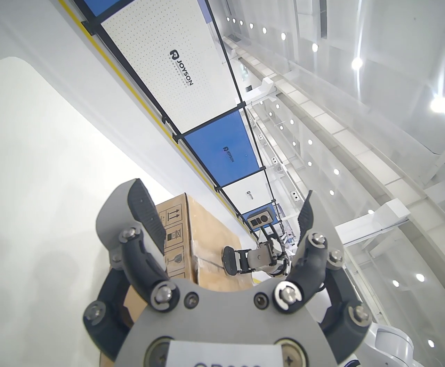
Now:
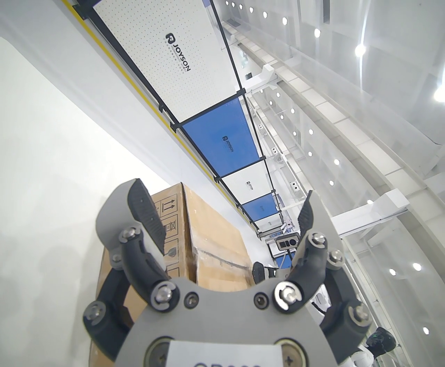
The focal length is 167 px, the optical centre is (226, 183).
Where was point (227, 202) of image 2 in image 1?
[227, 212]
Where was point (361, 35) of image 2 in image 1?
[357, 49]
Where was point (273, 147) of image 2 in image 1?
[273, 157]
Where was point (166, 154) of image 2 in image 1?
[168, 164]
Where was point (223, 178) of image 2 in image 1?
[223, 188]
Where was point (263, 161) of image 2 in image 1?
[262, 171]
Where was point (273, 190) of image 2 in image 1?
[273, 200]
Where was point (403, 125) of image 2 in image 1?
[401, 135]
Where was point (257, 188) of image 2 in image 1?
[257, 198]
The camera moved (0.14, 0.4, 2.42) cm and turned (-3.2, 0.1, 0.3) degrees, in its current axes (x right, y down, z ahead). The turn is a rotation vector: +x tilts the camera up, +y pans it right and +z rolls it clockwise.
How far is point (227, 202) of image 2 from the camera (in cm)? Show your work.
Match in image 1: (227, 212)
Lens distortion: small
Corrected for the turn = (227, 212) rotated by (3.2, -0.1, -0.3) degrees = (227, 202)
Disparity in x = 227 - 227 = 0 px, too small to triangulate
Depth ~ 373.6 cm
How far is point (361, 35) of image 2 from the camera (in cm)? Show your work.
Match in image 1: (357, 49)
Lens distortion: too large to triangulate
Depth ~ 369.6 cm
